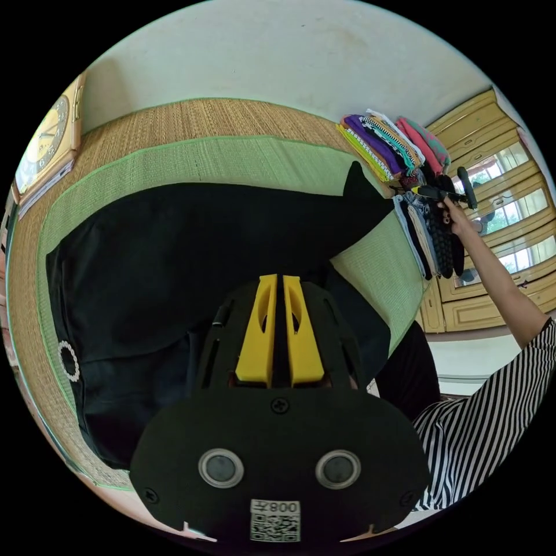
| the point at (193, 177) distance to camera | 24.2cm. |
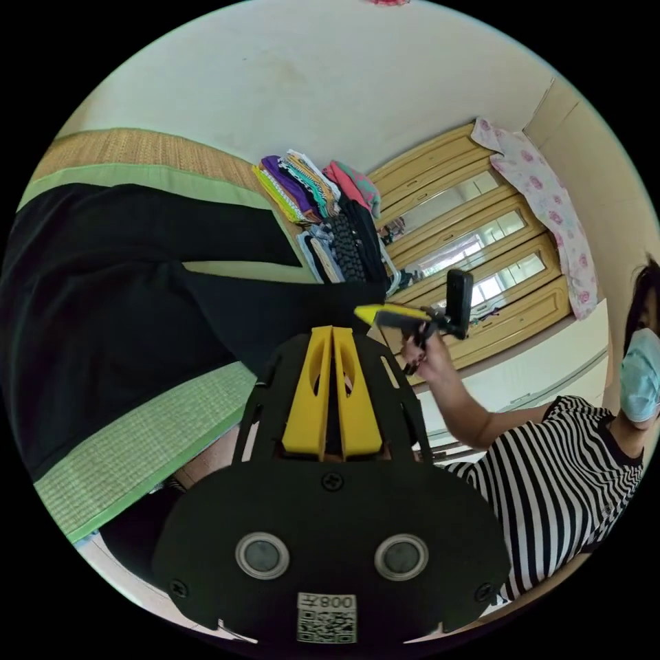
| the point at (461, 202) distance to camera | 111.4cm. |
